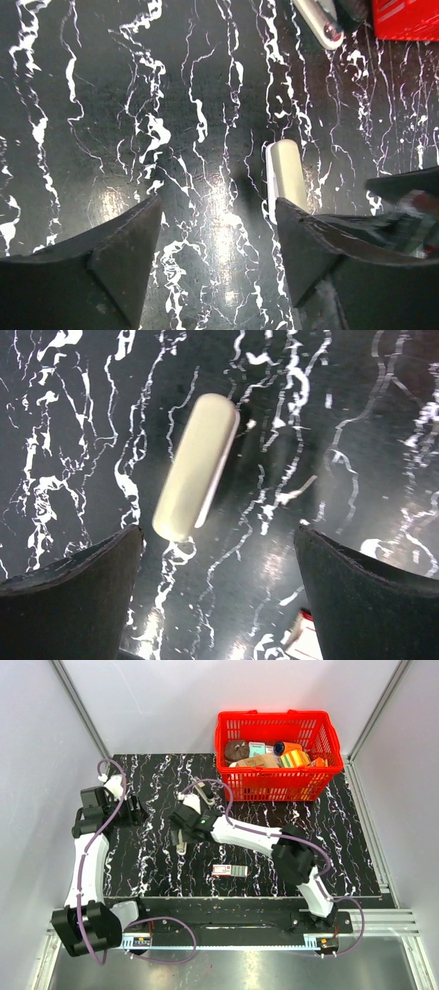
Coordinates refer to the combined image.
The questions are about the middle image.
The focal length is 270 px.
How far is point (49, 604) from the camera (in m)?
0.067
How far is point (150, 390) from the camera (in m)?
0.220
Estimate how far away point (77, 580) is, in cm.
8.0
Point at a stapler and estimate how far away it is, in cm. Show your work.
Location: (195, 467)
Endpoints: (170, 541), (222, 396)
Span in pixels = √((222 − 170)² + (541 − 396)²) = 154 px
Real span ≈ 10.3 cm
Distance from the camera = focal length × real span ÷ span in pixels = 270 × 10.3 ÷ 154 = 18.1 cm
